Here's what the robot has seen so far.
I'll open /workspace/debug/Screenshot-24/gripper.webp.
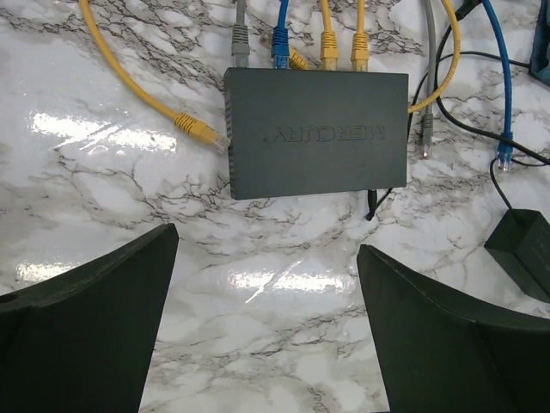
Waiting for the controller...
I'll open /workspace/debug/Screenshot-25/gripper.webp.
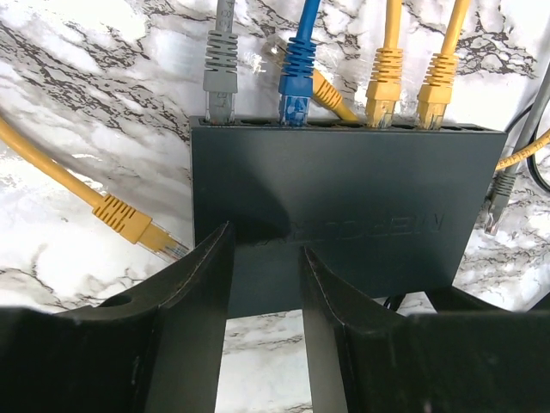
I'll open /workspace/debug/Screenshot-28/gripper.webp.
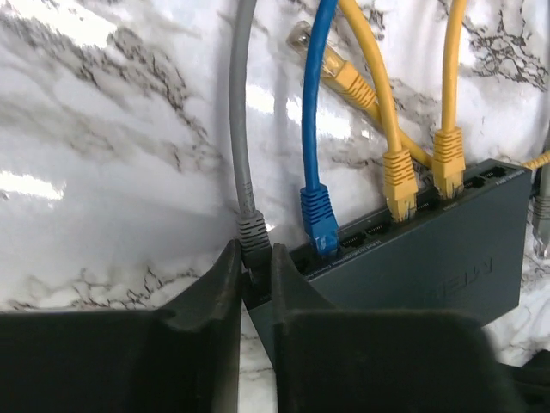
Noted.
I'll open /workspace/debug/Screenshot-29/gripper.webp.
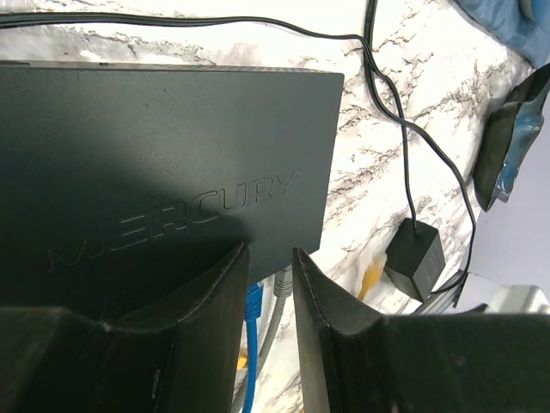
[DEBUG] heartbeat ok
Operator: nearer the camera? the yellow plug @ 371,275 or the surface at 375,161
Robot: the surface at 375,161
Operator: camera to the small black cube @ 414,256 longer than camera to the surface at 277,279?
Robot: yes
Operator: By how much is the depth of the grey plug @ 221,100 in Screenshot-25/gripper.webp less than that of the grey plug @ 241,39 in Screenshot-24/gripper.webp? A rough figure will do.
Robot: 12 centimeters
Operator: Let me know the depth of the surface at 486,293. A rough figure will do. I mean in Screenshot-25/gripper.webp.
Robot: 28 centimeters
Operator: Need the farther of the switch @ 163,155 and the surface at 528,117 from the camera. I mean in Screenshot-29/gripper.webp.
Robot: the surface at 528,117
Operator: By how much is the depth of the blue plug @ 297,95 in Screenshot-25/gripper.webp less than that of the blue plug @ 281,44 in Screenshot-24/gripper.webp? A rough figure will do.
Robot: 12 centimeters
